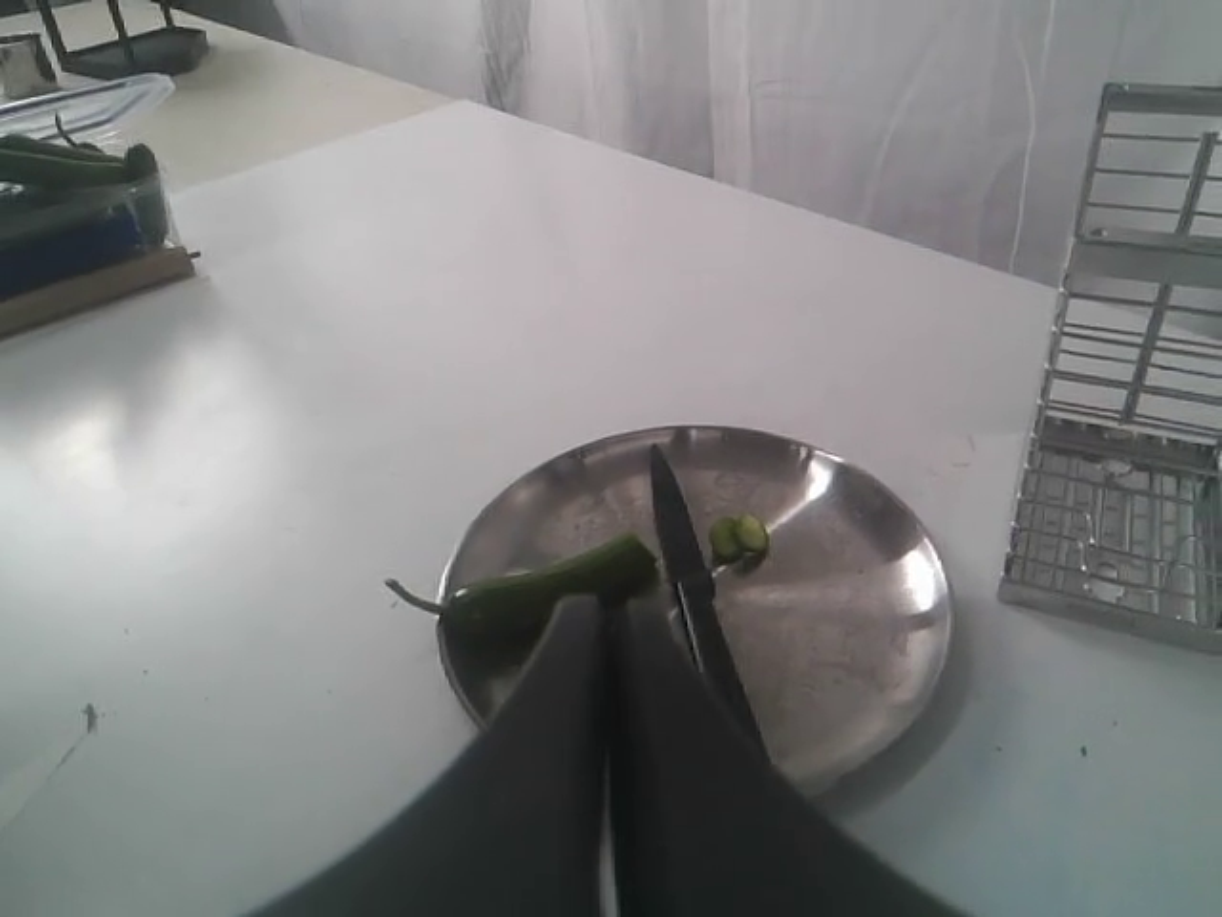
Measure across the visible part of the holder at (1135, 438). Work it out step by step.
True size: about 25.1 cm
Opposite edges: (1110, 85), (1110, 627)
Size in the image = 627 - 85 = 542 px
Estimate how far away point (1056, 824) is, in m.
0.379
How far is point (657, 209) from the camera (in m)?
0.907
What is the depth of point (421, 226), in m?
0.941
